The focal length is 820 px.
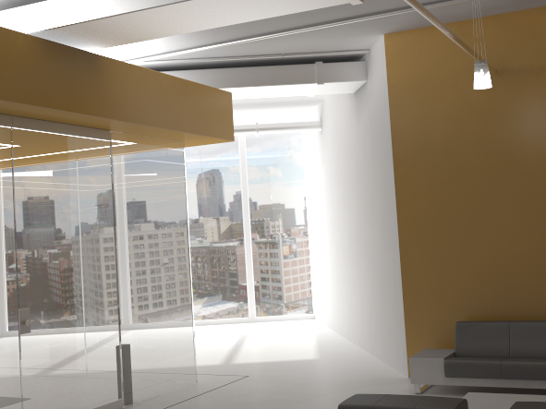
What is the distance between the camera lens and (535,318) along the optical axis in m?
10.2

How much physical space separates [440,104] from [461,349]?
10.1ft

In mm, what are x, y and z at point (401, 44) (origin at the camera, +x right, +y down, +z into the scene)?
(1672, -2095, 10869)

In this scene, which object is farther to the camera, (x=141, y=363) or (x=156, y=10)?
(x=141, y=363)

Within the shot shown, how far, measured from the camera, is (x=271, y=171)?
61.9 feet

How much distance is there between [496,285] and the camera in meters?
10.4

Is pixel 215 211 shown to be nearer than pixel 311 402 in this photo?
No

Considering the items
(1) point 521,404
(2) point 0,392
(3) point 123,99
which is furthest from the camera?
(3) point 123,99

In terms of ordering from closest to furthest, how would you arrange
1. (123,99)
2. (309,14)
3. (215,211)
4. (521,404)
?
(521,404) < (123,99) < (309,14) < (215,211)

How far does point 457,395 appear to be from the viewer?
9.54 meters

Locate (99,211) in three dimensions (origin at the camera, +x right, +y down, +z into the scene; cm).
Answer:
(-201, 9, 938)

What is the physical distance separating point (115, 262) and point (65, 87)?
2380mm

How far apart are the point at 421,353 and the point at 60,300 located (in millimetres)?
4350

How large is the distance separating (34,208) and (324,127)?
853 centimetres

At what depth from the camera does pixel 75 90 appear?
831 cm

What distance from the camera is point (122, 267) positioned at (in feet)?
31.8

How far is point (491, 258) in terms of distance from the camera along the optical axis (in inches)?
409

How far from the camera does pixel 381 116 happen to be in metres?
11.4

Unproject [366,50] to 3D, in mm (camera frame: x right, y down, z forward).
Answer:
(1325, -2206, 11817)

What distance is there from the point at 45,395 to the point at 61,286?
3.75ft

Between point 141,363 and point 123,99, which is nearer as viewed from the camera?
point 123,99

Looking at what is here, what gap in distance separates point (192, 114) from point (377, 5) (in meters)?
2.70

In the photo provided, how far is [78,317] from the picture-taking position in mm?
8906
